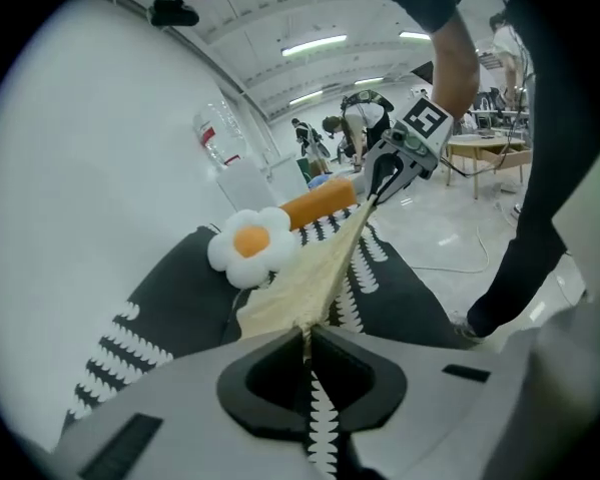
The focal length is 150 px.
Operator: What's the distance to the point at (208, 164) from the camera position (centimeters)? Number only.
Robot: 86.0
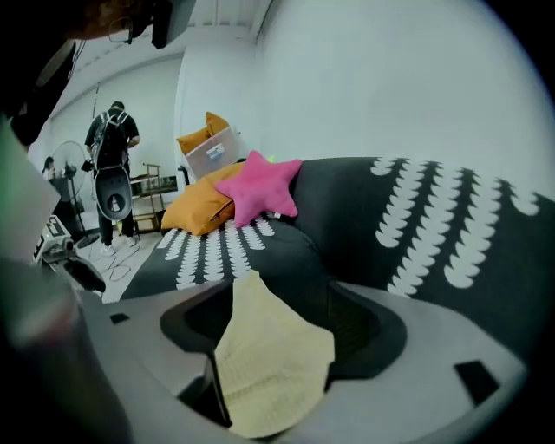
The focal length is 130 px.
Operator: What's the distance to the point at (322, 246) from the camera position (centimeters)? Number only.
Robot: 35.6
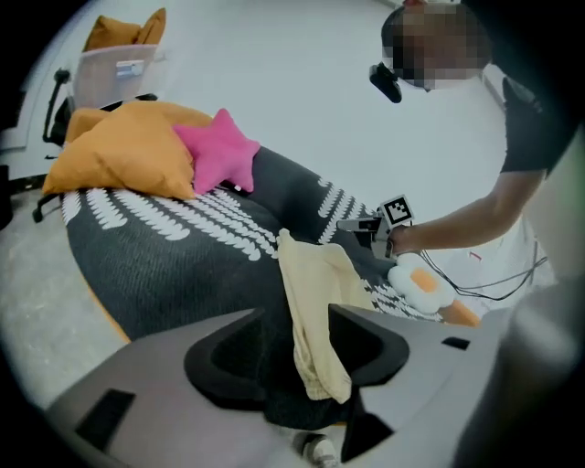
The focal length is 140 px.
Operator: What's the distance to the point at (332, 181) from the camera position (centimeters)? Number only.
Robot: 65.0
